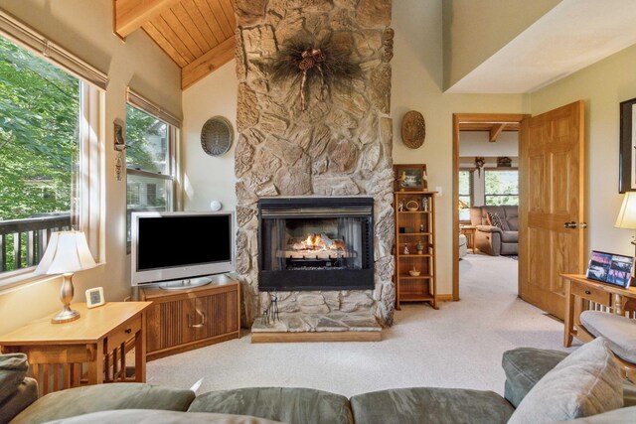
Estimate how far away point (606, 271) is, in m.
2.38
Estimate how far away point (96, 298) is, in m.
2.04
